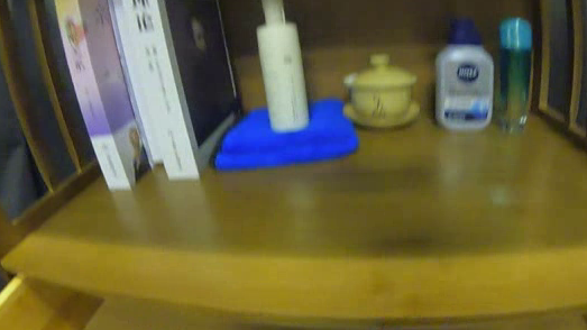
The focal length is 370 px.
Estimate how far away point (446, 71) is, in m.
0.334
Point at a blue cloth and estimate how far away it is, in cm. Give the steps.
Location: (255, 146)
Edge pixels: (221, 144), (353, 126)
Apparent size = √((353 - 221)² + (144 - 126)²) = 133 px
Physical size ≈ 12.7 cm
Distance from the camera = focal length × physical size / apparent size = 370 × 12.7 / 133 = 35.3 cm
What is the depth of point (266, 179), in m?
0.318
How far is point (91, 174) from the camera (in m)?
0.362
